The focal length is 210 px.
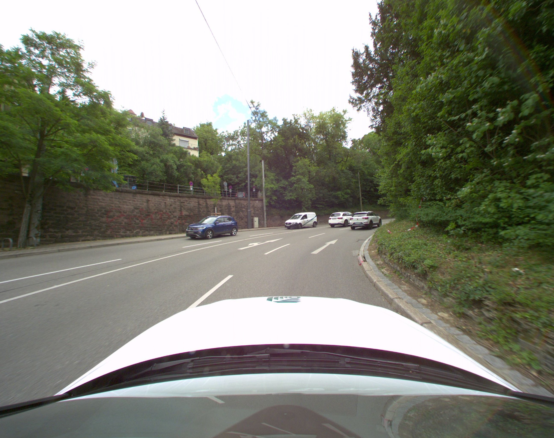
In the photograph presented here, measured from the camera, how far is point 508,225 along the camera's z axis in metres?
3.29

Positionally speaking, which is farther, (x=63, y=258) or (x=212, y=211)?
(x=212, y=211)

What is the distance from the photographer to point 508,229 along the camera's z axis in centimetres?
319

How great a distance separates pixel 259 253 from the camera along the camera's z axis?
8544mm

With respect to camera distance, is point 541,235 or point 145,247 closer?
point 541,235

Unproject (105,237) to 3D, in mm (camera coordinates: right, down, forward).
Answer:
(-11954, 1329, 14098)

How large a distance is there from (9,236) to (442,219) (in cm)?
1803

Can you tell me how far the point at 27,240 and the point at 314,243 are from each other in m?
15.2

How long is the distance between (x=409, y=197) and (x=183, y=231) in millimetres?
18567

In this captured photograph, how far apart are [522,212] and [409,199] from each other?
3.95 metres

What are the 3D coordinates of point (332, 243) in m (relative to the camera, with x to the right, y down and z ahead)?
(2.79, 1.37, 11.20)

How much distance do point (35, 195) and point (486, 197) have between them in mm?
16250

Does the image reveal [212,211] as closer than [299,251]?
No

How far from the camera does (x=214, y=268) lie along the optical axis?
6.23 meters

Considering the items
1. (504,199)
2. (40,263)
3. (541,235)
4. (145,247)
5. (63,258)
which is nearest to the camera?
(541,235)

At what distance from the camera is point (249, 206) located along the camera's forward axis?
25977 millimetres

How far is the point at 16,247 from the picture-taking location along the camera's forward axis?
10396 millimetres

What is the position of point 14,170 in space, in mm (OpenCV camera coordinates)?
(-13391, -2334, 10426)

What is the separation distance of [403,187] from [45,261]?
1357cm

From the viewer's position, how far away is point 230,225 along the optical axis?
15862 millimetres

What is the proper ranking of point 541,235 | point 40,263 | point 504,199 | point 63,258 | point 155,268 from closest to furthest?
point 541,235
point 504,199
point 155,268
point 40,263
point 63,258

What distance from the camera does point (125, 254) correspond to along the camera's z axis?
8484mm

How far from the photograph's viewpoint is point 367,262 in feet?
20.6
